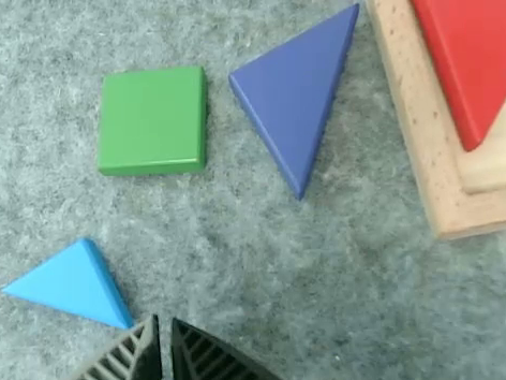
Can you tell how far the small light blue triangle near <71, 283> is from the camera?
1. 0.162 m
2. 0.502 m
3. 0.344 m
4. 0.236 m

1. 0.162 m

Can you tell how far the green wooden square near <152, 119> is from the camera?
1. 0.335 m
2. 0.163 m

2. 0.163 m

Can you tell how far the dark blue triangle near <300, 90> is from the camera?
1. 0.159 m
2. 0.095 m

1. 0.159 m

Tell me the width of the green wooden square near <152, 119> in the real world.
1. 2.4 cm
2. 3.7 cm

2. 3.7 cm

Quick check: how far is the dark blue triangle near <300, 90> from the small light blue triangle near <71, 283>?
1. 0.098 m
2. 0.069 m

1. 0.098 m

